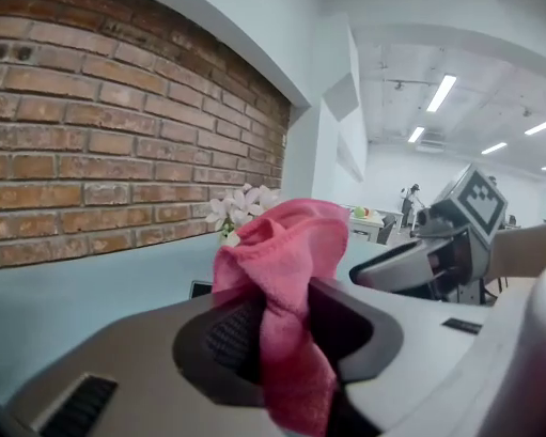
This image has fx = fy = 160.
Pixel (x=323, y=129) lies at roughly 78.5 centimeters from the camera.
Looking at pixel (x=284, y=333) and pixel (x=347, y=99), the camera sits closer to pixel (x=284, y=333).
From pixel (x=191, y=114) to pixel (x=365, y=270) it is 55.0 centimeters.
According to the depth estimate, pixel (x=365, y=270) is 14.3 centimeters from the camera.
